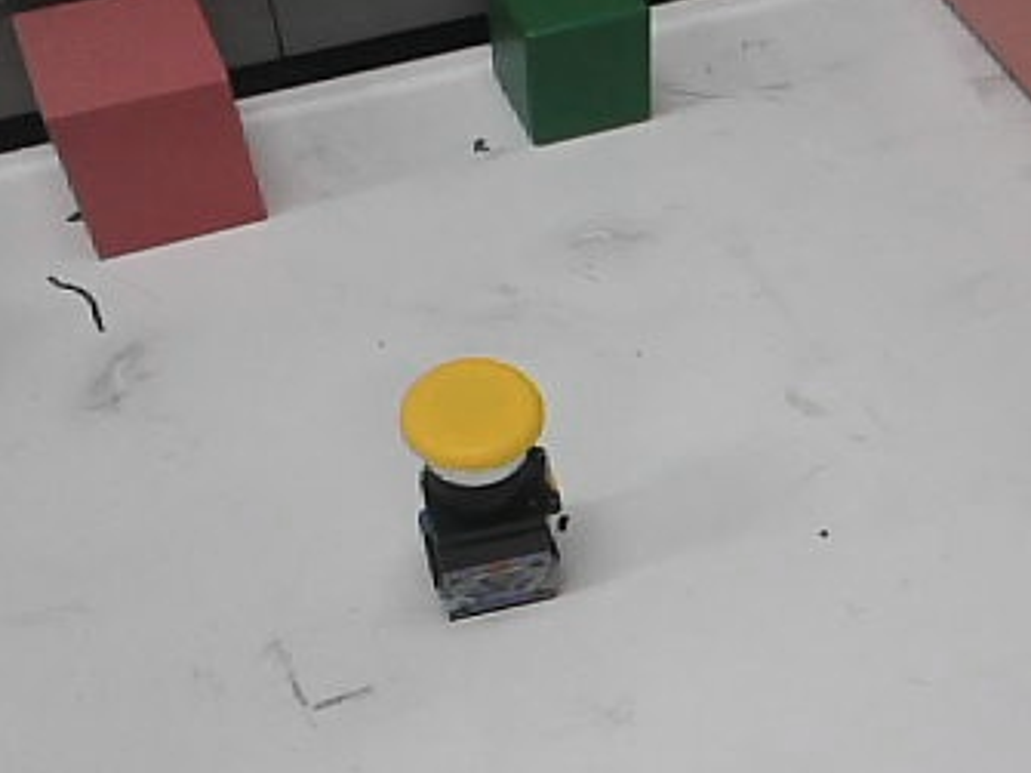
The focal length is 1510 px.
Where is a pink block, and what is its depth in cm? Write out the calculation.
Position in the image: (130, 81)
Edges: (55, 141), (230, 92)
Size in the image = sqrt((230 - 55)^2 + (141 - 92)^2) = 182 px
Physical size ≈ 5.7 cm
Distance = focal length * physical size / size in the image = 1510 * 5.7 / 182 = 47.3 cm
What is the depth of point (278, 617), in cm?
44.2
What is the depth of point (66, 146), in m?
0.49
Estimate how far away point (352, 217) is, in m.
0.55
